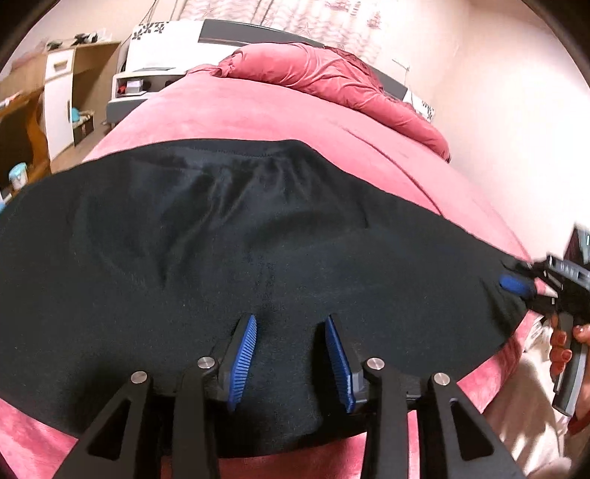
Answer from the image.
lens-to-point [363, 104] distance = 1.054m
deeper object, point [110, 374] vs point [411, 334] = point [411, 334]
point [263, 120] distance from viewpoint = 0.403m
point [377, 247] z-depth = 0.186m
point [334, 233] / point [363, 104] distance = 1.194m
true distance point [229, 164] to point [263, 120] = 0.279m
